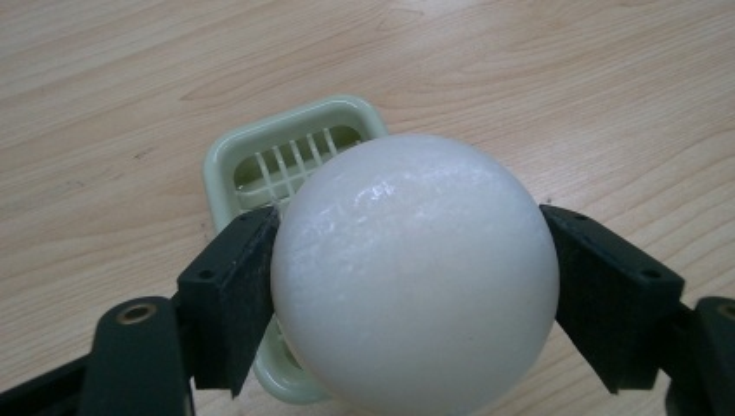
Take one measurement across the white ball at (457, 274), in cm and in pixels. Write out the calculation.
True span ≈ 6.1 cm
Edges: (273, 274), (557, 274)
Apparent span = 557 - 273 = 284 px
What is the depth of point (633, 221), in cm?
18.6
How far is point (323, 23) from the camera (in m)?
0.24
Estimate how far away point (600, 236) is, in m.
0.08
